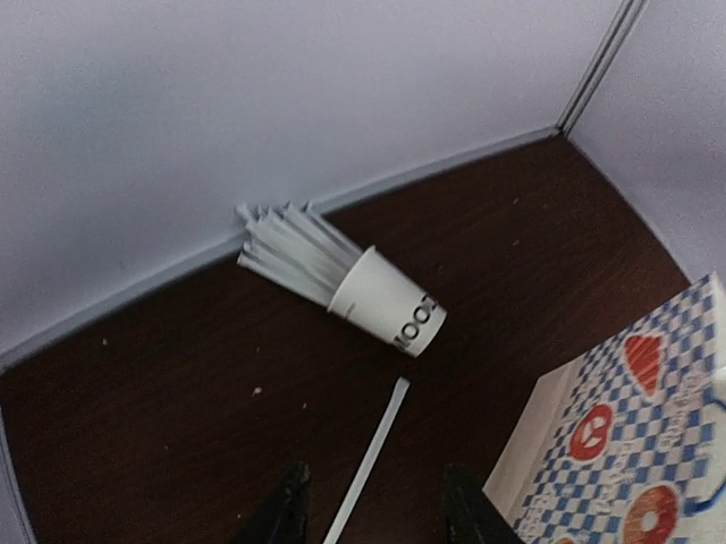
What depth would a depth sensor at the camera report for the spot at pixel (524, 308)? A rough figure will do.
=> about 19 inches
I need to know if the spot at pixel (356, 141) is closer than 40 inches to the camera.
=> yes
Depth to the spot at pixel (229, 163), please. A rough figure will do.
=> about 16 inches
